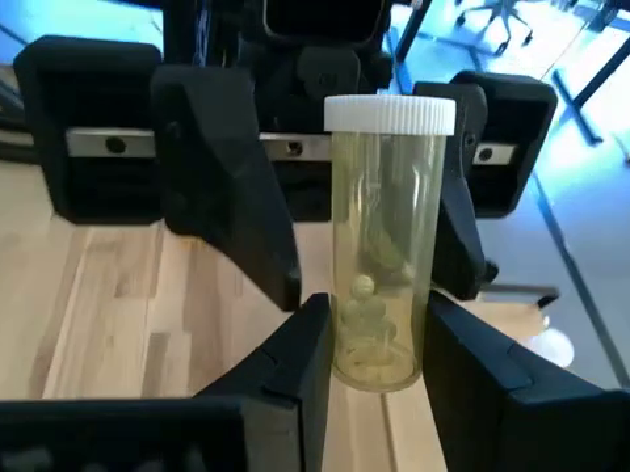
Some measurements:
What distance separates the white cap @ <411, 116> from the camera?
About 8.2 cm
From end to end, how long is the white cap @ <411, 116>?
About 2.6 cm
